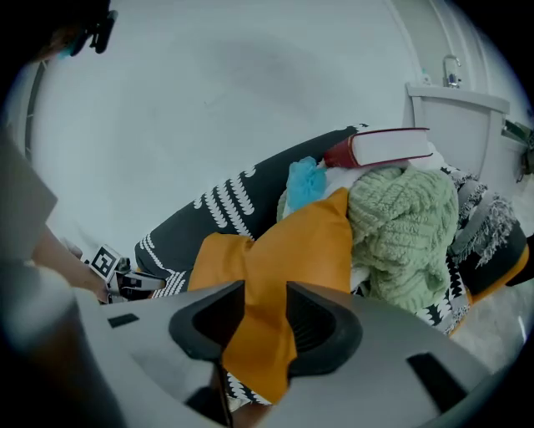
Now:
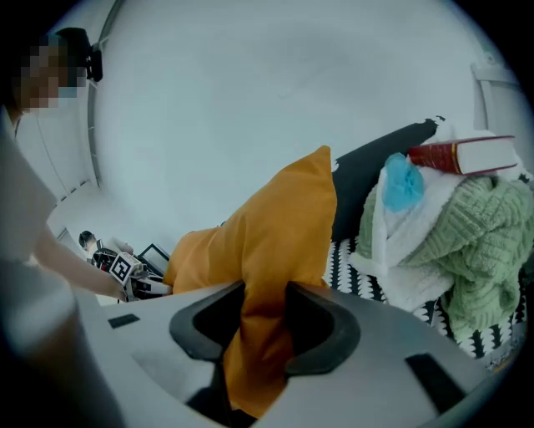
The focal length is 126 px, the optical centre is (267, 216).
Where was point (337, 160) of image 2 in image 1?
[255, 166]
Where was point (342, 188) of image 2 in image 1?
[255, 192]
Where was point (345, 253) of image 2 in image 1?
hidden
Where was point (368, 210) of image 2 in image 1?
[279, 211]
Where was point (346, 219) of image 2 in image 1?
[265, 221]
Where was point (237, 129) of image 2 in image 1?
[164, 135]
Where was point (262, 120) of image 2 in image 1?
[187, 127]
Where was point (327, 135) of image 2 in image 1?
[246, 144]
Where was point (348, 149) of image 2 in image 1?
[266, 156]
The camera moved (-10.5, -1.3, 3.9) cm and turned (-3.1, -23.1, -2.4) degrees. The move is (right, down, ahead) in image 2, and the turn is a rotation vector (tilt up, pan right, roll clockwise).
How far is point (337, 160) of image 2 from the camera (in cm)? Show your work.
Match in image 1: (255, 166)
Lens distortion: too large to triangulate
Depth ≈ 38.8 cm
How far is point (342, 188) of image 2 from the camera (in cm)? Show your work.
Match in image 1: (255, 192)
Lens distortion: too large to triangulate
Depth ≈ 39.5 cm
